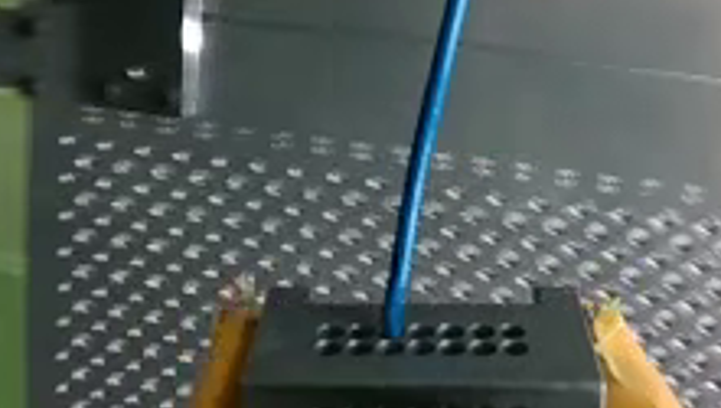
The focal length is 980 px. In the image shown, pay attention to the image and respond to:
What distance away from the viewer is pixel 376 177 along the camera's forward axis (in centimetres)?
48.4

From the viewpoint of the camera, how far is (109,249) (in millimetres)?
521

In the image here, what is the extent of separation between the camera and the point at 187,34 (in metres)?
0.478

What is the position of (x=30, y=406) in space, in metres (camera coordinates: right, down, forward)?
(-0.183, 0.113, 0.557)

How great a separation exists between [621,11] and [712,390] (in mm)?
193

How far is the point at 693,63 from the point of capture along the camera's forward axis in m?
0.440

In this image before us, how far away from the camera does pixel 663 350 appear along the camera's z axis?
0.481 metres

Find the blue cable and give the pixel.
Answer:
[448, 66]

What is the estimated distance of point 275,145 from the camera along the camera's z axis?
1.601 feet

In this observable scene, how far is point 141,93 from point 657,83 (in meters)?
0.247

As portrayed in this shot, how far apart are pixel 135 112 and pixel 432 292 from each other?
0.173 m

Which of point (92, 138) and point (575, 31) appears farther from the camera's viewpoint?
point (92, 138)

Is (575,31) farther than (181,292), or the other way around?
(181,292)

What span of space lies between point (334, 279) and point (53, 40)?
18.2 centimetres

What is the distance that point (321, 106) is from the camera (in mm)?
478

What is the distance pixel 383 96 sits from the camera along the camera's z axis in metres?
0.471

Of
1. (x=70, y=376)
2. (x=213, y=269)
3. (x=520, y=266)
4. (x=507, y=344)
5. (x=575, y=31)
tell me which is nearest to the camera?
(x=507, y=344)

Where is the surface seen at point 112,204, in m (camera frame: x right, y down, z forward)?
(-0.128, 0.000, 0.513)
